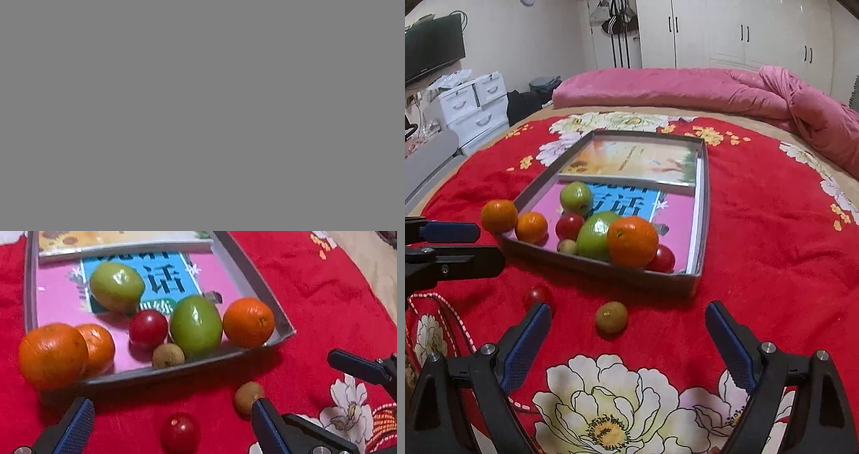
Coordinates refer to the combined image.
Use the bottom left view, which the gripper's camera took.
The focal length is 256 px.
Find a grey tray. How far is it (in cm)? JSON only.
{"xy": [259, 282], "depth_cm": 26.2}
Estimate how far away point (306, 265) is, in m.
0.353
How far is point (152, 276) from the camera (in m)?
0.255
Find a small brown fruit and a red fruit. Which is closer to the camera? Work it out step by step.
Small brown fruit: pixel (247, 396), depth ≈ 19.8 cm
Red fruit: pixel (181, 435), depth ≈ 16.5 cm
Depths: 16.5 < 19.8
Closer to the camera: red fruit
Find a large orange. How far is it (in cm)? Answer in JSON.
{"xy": [53, 355], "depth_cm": 12.2}
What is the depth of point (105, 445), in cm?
15.9
